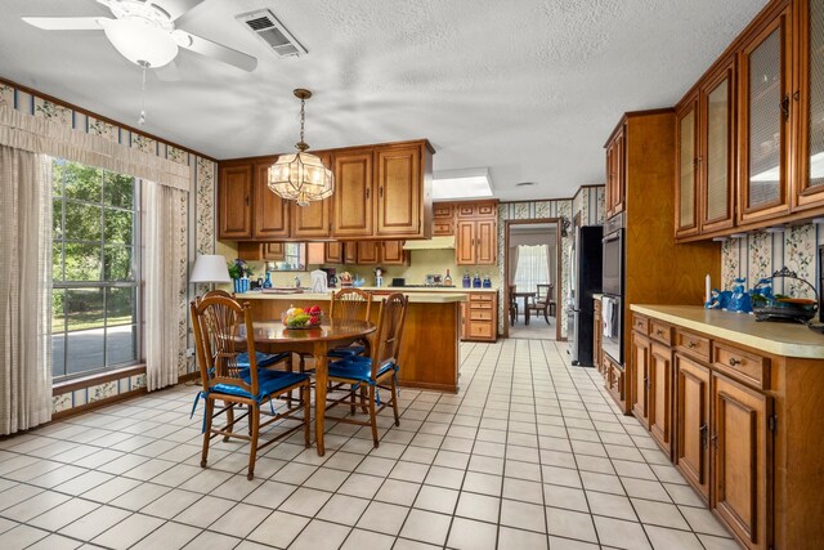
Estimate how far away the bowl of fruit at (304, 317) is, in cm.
264.5
